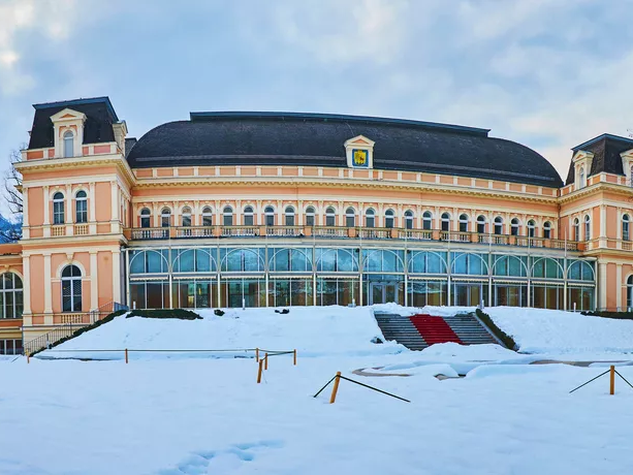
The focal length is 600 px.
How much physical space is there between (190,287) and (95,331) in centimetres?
890

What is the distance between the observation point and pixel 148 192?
44312mm

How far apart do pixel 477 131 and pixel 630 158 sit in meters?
12.4

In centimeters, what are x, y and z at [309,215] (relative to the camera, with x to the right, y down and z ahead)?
(-53, -165, 4469)

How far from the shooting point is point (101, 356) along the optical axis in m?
26.6

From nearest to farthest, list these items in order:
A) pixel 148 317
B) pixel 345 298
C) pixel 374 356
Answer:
pixel 374 356 → pixel 148 317 → pixel 345 298

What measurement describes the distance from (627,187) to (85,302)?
39.7 m

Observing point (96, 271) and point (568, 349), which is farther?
point (96, 271)

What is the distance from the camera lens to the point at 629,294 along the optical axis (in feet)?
152

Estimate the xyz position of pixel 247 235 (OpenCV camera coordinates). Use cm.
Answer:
(-458, -10, 4001)

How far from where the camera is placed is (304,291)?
39.8 meters

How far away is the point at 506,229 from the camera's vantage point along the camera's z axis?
157 feet

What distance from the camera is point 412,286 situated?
1623 inches

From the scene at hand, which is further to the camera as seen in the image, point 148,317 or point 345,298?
point 345,298

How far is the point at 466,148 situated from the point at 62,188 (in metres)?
31.2

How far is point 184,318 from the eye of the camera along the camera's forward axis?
33.5 m

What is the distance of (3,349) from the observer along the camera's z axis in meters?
41.1

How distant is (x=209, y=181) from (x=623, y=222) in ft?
104

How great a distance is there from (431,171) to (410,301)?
1144 cm

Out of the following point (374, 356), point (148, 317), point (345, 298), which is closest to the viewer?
point (374, 356)

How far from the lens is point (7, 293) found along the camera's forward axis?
136 ft

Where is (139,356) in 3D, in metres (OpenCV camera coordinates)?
(-7.67, 5.19, 26.40)

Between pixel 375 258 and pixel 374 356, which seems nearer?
pixel 374 356
